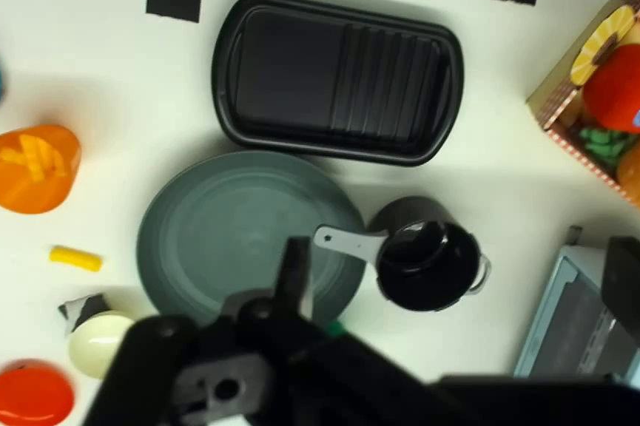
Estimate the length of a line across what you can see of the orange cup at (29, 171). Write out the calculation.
Real size ≈ 8.1 cm
Edge pixels: (25, 127), (33, 214)
Apparent size = √((33 − 25)² + (214 − 127)²) = 87 px
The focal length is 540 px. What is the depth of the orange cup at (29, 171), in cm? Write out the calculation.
Distance from the camera = focal length × real size ÷ apparent size = 540 × 8.1 ÷ 87 = 50.3 cm
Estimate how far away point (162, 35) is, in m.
0.534
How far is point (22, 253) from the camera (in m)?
0.593
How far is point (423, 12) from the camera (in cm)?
57.0
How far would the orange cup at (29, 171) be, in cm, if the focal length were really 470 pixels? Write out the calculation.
Distance from the camera = focal length × real size ÷ apparent size = 470 × 8.1 ÷ 87 = 43.8 cm
